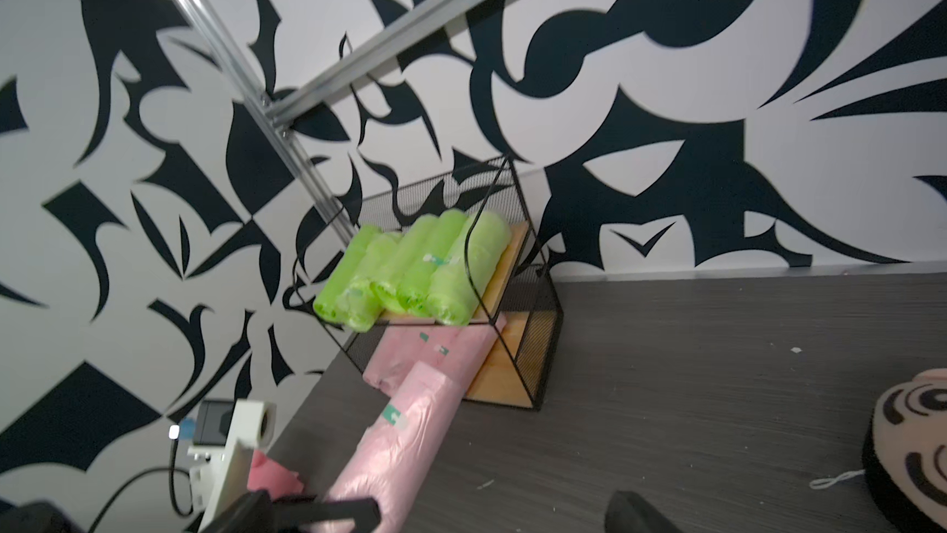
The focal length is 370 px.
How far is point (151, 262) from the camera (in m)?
0.58
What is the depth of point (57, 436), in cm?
50.6
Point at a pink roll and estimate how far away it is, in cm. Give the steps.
Position in the image: (386, 470)
Edges: (356, 450), (421, 484)
Span in pixels = sqrt((421 - 356)^2 + (484 - 450)^2) = 73 px
Physical span: about 5.3 cm
Distance from the camera = focal length * physical span / span in pixels = 370 * 5.3 / 73 = 26.9 cm
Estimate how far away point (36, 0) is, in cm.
48.8
